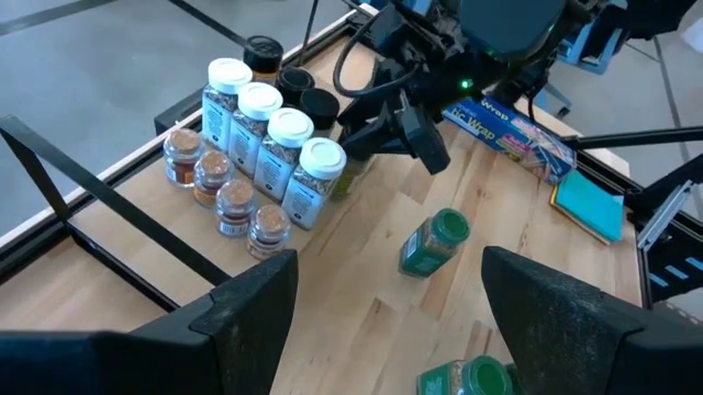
For the green-lidded jar seen at (431, 247) to get to the white-topped jar seen at (291, 127), it must be dragged across the image to the left.
From the jaws, the white-labelled jar seen at (323, 157) is off to the left as seen in the photo.
The white-topped jar seen at (291, 127) is the target; the vertical direction the green-lidded jar seen at (431, 247) needs to travel in the image is up.
The way the white-labelled jar seen at (323, 157) must go, vertically in the frame, to land at the green-lidded jar seen at (431, 247) is down.
